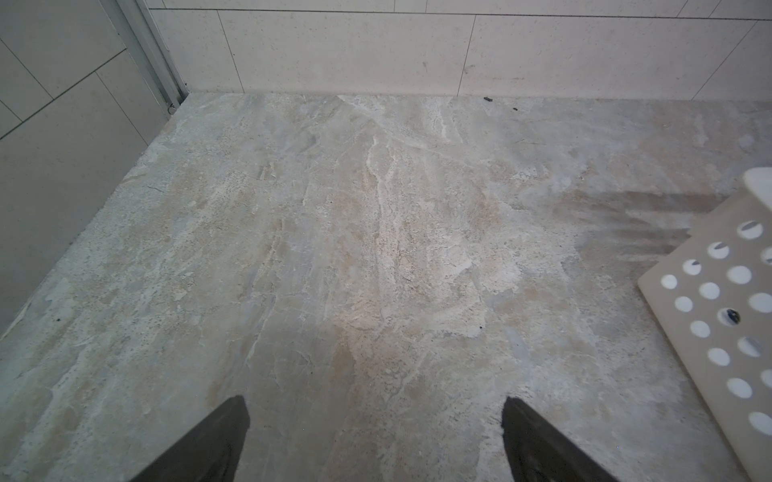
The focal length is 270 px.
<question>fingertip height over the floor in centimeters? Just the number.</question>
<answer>6.5</answer>
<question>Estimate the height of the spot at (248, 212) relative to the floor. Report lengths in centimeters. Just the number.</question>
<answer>0.0</answer>
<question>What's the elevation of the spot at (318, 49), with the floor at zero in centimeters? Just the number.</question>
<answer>3.6</answer>
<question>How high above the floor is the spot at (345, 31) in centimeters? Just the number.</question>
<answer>5.4</answer>
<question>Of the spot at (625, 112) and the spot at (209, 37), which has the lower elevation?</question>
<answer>spot at (625, 112)</answer>
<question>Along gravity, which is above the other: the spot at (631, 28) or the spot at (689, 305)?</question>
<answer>spot at (631, 28)</answer>
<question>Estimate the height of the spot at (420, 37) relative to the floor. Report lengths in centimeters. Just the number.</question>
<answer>4.9</answer>
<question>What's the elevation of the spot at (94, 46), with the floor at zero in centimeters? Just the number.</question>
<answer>5.8</answer>
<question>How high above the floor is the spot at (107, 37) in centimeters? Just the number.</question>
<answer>5.9</answer>
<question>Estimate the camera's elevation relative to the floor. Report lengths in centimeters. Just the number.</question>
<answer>17.1</answer>
